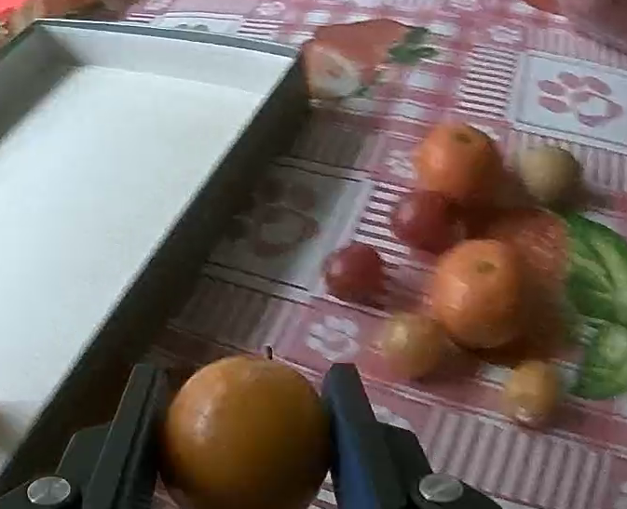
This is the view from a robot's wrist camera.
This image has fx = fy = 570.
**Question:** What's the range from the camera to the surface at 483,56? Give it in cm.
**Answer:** 30.9 cm

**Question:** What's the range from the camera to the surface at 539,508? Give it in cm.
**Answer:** 16.9 cm

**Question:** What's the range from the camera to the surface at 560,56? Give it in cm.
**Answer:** 30.0 cm

